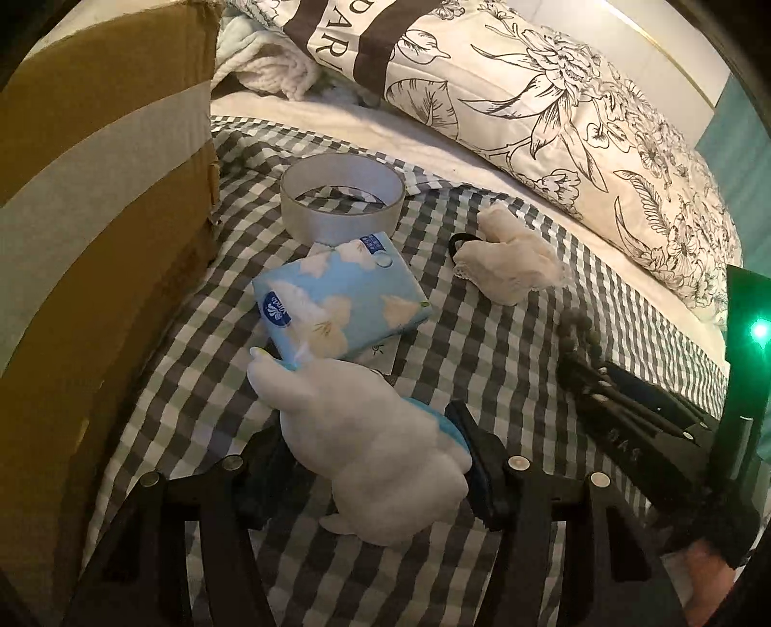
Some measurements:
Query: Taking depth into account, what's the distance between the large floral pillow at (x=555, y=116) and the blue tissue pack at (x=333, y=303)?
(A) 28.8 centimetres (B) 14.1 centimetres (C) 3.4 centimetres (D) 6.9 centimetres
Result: (A) 28.8 centimetres
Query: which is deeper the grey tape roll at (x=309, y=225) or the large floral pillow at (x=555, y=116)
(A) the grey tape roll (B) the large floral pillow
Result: (B) the large floral pillow
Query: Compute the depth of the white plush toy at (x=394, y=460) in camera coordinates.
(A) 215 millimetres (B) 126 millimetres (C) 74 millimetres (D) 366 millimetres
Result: (C) 74 millimetres
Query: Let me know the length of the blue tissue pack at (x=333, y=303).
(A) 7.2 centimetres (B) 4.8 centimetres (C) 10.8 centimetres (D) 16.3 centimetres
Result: (A) 7.2 centimetres
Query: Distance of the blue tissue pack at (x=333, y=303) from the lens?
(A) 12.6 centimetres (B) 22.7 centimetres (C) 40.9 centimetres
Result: (A) 12.6 centimetres
